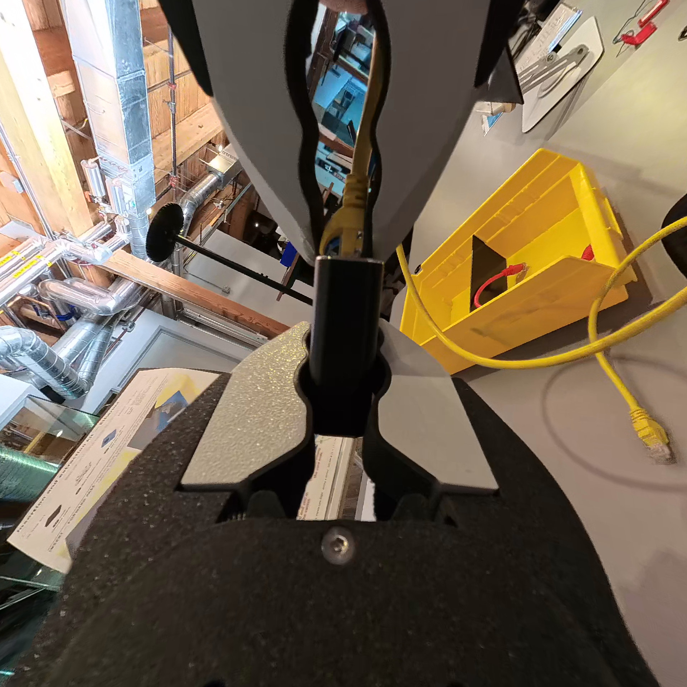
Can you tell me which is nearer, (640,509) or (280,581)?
(280,581)

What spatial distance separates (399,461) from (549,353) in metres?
0.367

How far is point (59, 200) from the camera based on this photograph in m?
2.260

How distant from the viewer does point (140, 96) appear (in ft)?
7.094

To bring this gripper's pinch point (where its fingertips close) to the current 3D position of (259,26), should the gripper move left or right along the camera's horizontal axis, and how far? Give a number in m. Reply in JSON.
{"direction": "left", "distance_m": 0.018}

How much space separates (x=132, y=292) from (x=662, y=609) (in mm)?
3778

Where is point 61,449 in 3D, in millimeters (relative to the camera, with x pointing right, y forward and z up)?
(-4222, 4313, -1588)

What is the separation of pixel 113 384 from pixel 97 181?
221.7 cm

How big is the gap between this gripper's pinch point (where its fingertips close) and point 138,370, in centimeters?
58.1

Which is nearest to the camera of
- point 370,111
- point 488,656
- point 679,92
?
point 488,656

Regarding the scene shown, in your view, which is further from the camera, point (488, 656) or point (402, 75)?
point (402, 75)

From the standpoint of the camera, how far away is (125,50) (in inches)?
73.84

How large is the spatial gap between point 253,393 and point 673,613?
0.308m

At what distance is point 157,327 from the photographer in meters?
3.948

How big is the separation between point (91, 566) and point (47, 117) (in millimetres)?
3045

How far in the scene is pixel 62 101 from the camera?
7.844 ft

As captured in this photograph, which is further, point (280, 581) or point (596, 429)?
point (596, 429)

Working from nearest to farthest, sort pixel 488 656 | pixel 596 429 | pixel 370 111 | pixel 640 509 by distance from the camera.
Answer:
pixel 488 656 → pixel 370 111 → pixel 640 509 → pixel 596 429

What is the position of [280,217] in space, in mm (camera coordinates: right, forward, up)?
(-22, 99, 43)

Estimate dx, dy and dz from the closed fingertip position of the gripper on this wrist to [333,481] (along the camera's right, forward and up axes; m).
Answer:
(-0.012, 0.255, -0.199)

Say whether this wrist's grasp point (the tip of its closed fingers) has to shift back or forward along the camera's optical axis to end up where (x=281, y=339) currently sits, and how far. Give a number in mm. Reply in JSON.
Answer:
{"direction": "back", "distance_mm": 33}

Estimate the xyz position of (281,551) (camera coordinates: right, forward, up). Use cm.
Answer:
(-1.0, 4.8, -3.5)

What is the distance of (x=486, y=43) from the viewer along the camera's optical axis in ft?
0.215

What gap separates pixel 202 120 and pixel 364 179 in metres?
5.845

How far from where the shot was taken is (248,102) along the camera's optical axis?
0.076 m

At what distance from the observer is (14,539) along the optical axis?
391mm

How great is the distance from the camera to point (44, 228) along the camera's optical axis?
250.6 centimetres
